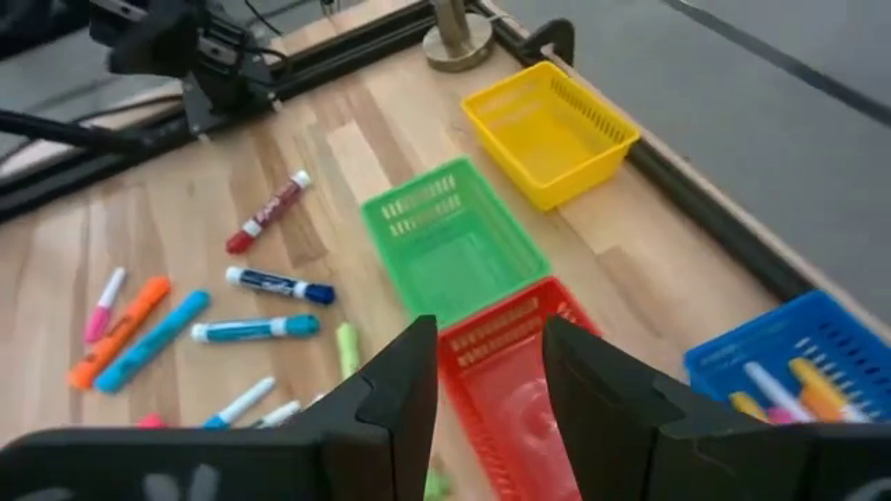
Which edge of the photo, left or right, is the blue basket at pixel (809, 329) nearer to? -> right
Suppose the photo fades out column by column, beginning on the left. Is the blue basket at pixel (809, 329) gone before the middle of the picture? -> no
